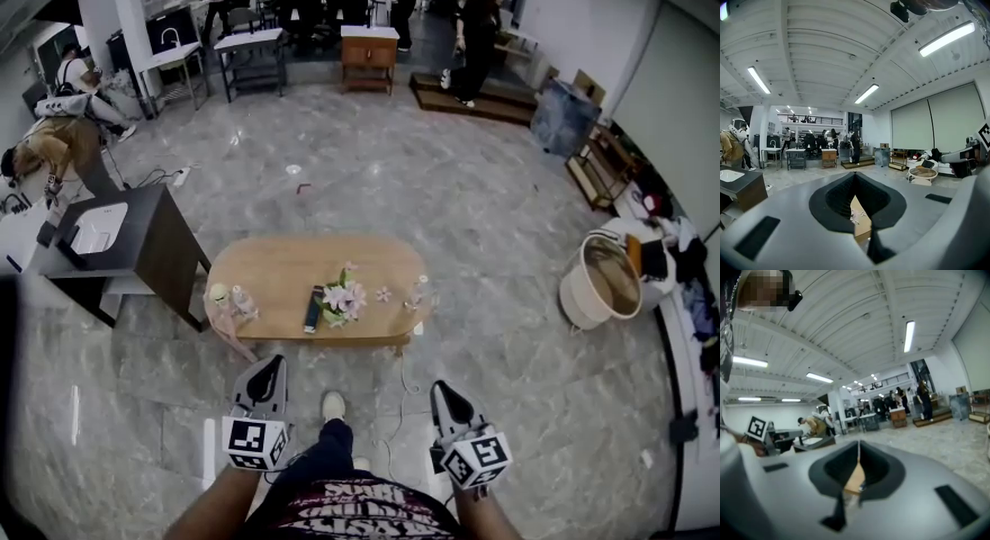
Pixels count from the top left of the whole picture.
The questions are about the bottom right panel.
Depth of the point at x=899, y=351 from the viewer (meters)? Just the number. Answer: 2.270
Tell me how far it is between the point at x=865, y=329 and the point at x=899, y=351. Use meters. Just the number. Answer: 1.610
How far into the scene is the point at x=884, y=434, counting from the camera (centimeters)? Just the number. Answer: 272.3
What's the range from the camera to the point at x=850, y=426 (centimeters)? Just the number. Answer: 441.9
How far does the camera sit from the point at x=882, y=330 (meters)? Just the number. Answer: 1.484
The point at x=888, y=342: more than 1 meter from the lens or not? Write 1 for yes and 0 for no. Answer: 1
